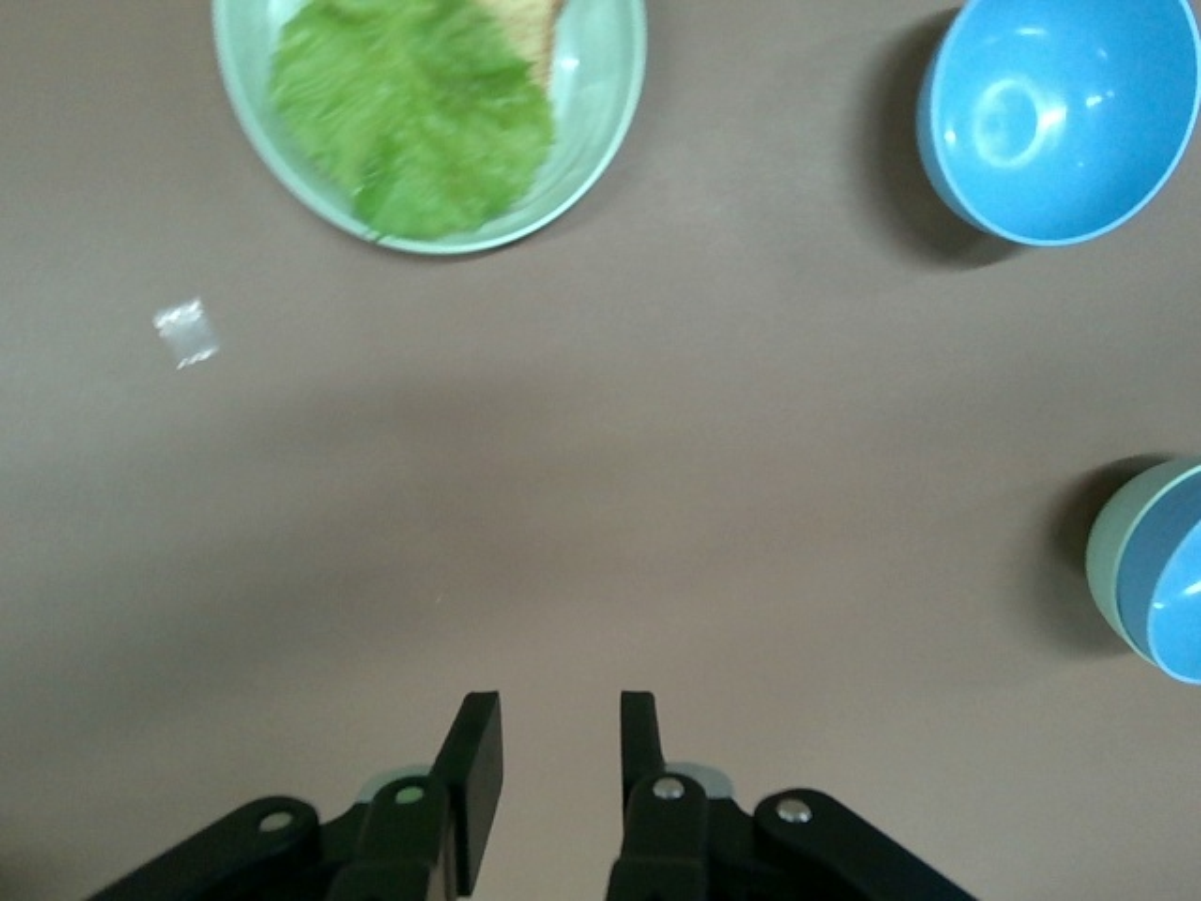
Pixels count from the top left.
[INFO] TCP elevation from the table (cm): 26.3
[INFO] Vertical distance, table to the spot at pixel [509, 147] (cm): 3.5
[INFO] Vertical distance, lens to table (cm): 40.9
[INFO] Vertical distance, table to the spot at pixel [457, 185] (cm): 3.2
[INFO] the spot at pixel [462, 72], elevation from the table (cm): 4.0
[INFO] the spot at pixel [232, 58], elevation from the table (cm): 2.5
